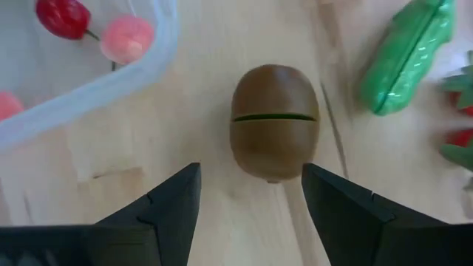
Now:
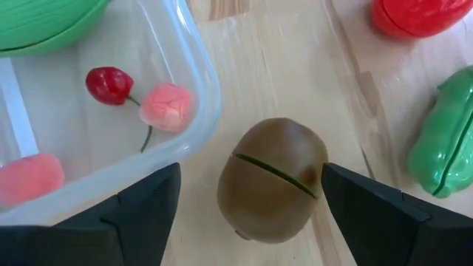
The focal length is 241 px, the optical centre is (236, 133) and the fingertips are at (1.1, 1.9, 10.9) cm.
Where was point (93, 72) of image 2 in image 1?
[43, 0]
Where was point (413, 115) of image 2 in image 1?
[368, 47]
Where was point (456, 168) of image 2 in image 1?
[396, 89]
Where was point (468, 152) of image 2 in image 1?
[408, 75]
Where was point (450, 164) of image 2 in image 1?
[392, 85]
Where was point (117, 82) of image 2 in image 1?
[71, 12]
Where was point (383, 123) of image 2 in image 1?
[341, 54]
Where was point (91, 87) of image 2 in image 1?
[42, 17]
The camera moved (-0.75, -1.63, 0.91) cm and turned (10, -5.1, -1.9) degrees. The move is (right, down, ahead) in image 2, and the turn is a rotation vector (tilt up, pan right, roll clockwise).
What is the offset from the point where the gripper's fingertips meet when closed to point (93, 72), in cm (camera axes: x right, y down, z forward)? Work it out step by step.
In image 1: (43, 0)
Lens distortion: small
With the camera's turn undone = (43, 0) rotated by (-10, 5.1, 1.9) degrees = (91, 52)
Shift in y = 52 - 72 = -20 px
Pixels from centre = 52 - 133 = -81 px
Depth = (focal length · move down - pixels from centre · move ahead) / shift = (241 · (-1.63) - (-81) · 0.91) / (-20) = (-392.83 - (-73.71)) / (-20) = -319.12 / (-20) = 16.0 cm
Right of the camera = (x - centre x) · depth / focal length = (93 - 236) · 16.0 / 241 = -9.5 cm
Down from the camera = (y - centre y) · depth / focal length = (72 - 133) · 16.0 / 241 = -4.0 cm
From the fingertips = (right, down, depth) - fingertips = (-9.5, -4.0, 16.0) - (1.1, 1.9, 10.9) = (-10.6, -5.9, 5.1) cm
Between the fingers? no
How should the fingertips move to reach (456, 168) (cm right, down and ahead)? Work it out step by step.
In image 1: (396, 89)
Lens distortion: small
With the camera's turn undone = (396, 89) rotated by (-10, 5.1, 1.9) degrees = (427, 136)
Shift in y = 136 - 168 = -32 px
Pixels from centre = 136 - 133 = 3 px
Depth = (focal length · move down - pixels from centre · move ahead) / shift = (241 · (-1.63) - 3 · 0.91) / (-32) = (-392.83 - 2.73) / (-32) = -395.56 / (-32) = 12.4 cm
Right of the camera ≈ 11.5 cm
Down from the camera ≈ 1.9 cm
From the fingertips = (right, down, depth) - fingertips = (11.5, 1.9, 12.4) - (1.1, 1.9, 10.9) = (10.4, 0.0, 1.5) cm
Between the fingers? no
